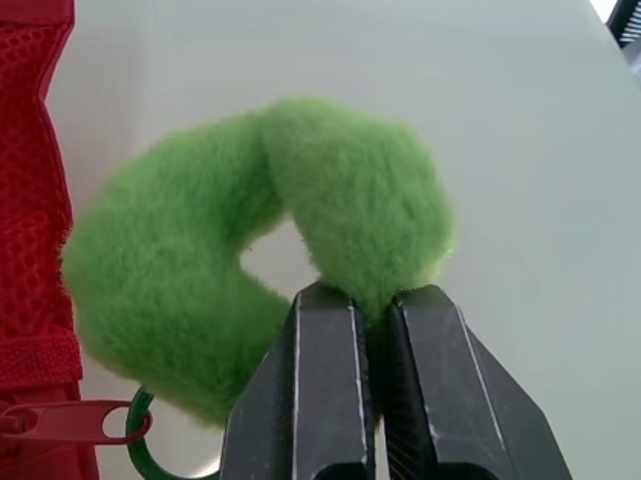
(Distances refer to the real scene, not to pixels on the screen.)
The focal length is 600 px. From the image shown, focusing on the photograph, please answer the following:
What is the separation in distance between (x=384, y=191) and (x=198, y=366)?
37mm

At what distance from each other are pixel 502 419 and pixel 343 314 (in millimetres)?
24

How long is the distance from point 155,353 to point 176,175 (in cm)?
3.1

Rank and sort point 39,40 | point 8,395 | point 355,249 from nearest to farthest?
point 355,249
point 8,395
point 39,40

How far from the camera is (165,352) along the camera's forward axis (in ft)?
0.29

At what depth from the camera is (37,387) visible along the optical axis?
116 mm

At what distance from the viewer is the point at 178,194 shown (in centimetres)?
9.9

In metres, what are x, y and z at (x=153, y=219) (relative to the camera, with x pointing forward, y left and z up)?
(0.096, 0.027, 0.003)

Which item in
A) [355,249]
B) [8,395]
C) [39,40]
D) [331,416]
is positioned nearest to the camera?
[331,416]

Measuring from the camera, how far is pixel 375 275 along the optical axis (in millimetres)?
84

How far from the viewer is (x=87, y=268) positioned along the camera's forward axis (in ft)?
0.30

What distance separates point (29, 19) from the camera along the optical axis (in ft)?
0.61

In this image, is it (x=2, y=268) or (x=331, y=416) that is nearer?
(x=331, y=416)

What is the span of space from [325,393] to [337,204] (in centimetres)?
3.2

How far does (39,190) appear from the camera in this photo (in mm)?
155

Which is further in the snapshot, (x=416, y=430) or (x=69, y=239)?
(x=69, y=239)

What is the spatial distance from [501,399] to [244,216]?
0.05 meters

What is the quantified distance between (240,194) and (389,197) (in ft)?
0.09

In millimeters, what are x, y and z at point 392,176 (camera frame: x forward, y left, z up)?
(90, -11, 9)

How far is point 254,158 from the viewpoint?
104 millimetres

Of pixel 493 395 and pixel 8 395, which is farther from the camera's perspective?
pixel 8 395

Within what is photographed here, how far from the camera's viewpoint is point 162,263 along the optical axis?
3.62 inches

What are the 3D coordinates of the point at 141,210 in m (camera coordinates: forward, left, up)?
(0.096, 0.029, 0.005)
